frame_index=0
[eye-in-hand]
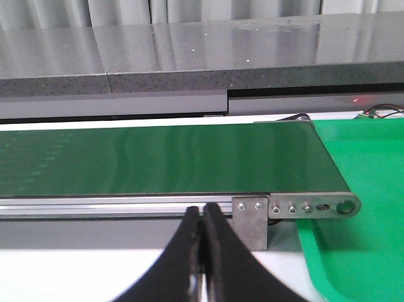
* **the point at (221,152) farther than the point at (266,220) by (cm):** 5.8
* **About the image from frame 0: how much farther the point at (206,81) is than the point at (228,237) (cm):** 48.1
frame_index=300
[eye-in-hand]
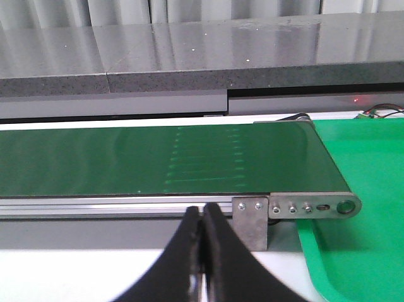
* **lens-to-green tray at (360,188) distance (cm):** 38.9
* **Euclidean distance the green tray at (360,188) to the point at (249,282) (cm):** 37.4
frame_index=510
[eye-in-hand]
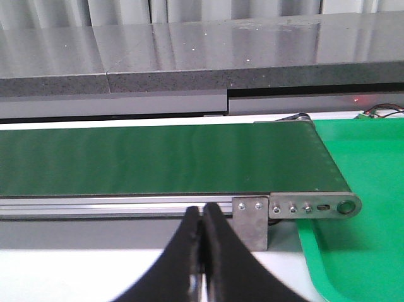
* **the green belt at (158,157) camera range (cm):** 35.5
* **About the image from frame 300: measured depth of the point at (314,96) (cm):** 59.1
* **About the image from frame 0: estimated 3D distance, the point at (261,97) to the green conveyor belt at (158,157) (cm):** 31.5
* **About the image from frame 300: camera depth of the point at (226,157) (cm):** 34.6
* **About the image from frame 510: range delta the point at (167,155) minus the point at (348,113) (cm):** -22.6
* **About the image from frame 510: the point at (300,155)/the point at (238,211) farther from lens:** point at (300,155)
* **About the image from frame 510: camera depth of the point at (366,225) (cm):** 33.4
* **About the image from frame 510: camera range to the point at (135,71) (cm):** 57.8
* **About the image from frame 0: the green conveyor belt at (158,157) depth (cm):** 35.5
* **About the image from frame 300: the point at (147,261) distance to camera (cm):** 31.7
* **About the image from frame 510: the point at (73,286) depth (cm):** 29.6
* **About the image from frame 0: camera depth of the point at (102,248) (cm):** 33.5
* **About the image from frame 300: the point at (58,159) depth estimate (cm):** 36.6
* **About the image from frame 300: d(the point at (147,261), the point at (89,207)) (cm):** 8.0
